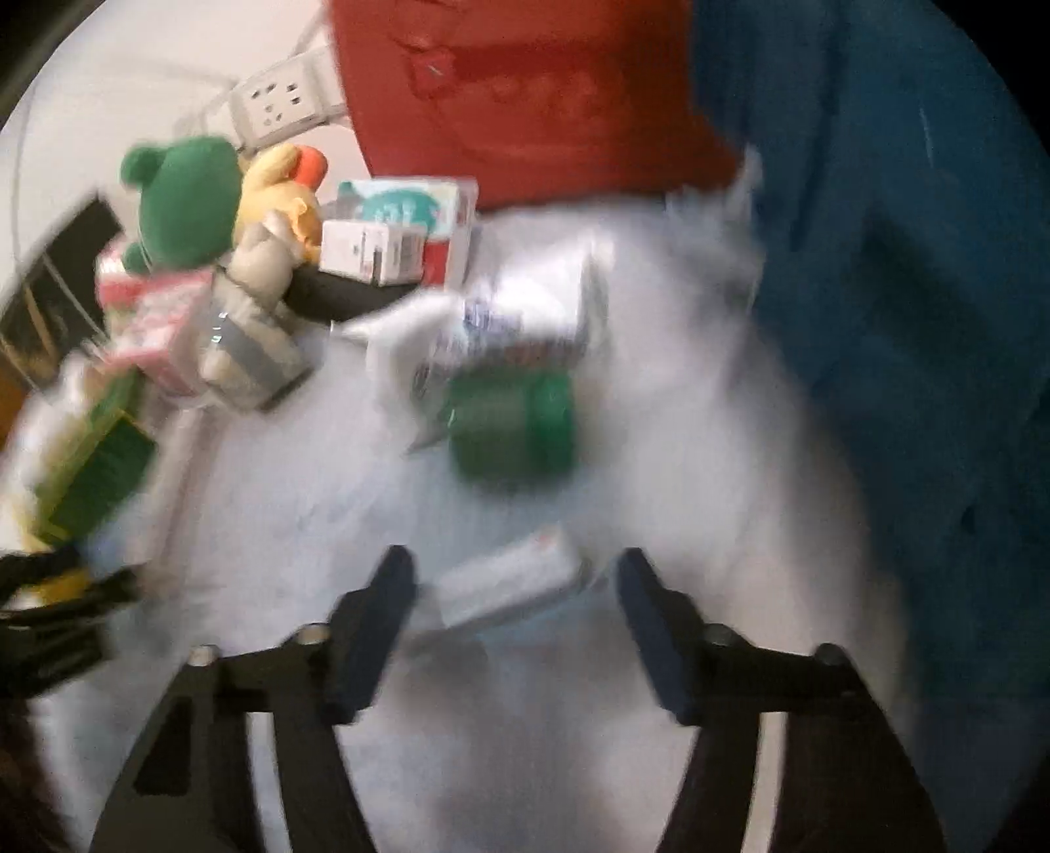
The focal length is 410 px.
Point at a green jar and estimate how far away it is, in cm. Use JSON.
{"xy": [512, 422], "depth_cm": 12.5}
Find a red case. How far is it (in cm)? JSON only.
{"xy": [541, 99], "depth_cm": 16.7}
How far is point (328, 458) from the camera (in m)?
0.16
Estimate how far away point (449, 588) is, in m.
0.12
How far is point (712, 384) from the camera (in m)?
0.16
